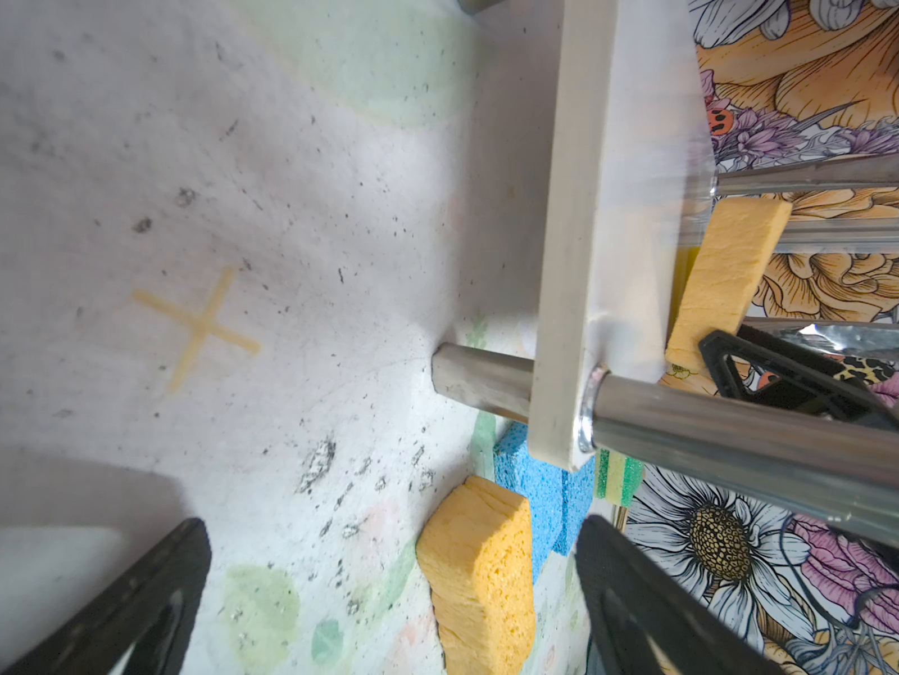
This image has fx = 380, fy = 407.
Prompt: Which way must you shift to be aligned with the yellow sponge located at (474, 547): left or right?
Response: Right.

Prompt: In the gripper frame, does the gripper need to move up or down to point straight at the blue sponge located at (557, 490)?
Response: Down.

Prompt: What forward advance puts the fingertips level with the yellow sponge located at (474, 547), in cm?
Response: 4.6 cm.

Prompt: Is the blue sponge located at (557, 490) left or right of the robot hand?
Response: Right.

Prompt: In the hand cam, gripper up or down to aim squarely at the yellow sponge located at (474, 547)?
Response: Down.

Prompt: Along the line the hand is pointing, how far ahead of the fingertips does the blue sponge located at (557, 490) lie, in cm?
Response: 14.3 cm.

